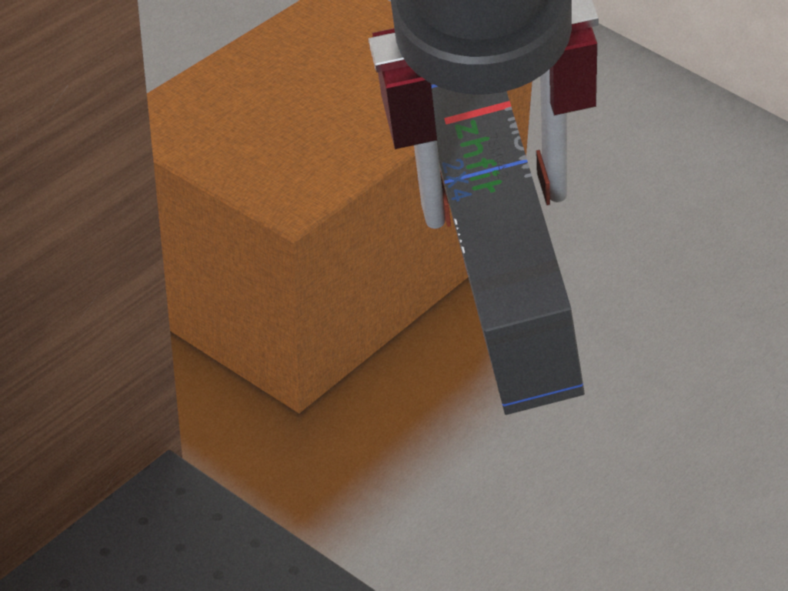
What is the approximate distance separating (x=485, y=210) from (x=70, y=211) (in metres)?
0.298

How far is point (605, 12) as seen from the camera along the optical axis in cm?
329.1

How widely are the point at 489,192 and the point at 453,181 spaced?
1.9cm

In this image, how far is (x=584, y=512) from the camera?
7.959 feet

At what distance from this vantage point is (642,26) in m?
3.239

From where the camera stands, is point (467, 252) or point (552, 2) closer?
point (552, 2)

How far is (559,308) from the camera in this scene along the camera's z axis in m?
0.799

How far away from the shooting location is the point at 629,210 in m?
2.909

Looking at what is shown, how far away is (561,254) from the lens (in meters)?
2.825

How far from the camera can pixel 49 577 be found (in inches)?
44.65

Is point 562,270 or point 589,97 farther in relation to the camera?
point 562,270

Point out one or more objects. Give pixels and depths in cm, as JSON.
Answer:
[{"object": "box", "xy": [506, 251], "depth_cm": 81.8}]

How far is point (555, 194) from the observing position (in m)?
0.857

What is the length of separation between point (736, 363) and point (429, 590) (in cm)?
63.5

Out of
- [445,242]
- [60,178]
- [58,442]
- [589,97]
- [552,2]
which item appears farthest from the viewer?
[445,242]

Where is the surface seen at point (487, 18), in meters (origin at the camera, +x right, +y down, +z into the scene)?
(0.037, -0.111, 0.708)

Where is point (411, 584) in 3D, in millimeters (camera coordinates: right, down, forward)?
(23, 381, 2329)

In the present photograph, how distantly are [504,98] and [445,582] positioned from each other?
1.544 metres
